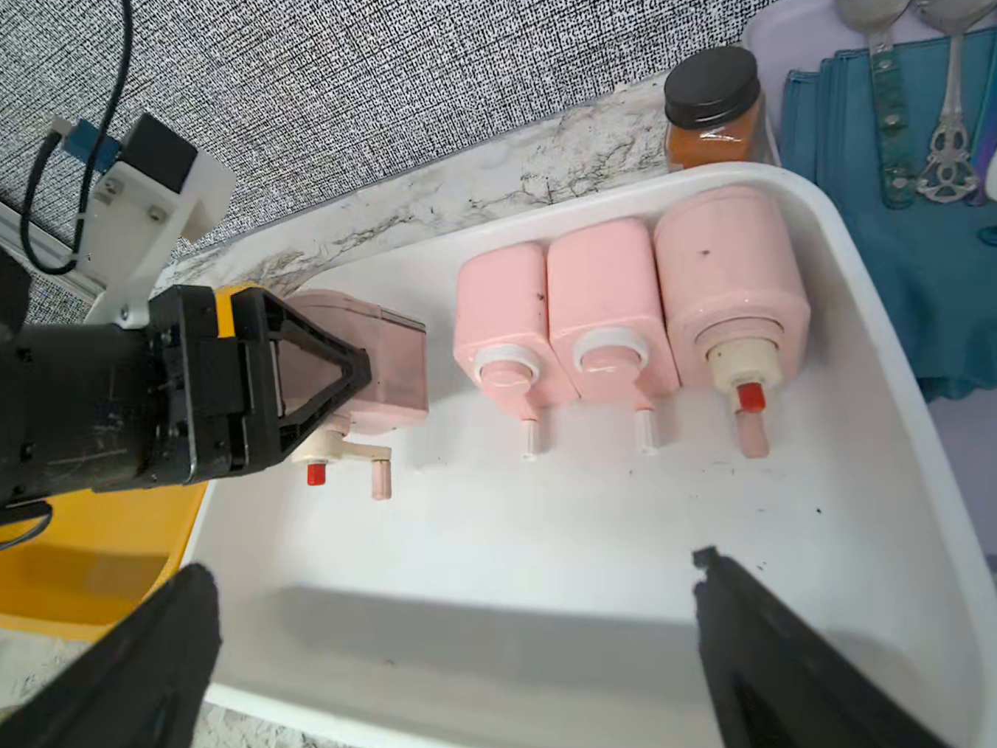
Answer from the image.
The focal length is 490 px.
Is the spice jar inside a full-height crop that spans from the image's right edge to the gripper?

yes

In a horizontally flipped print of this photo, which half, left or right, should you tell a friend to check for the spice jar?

left

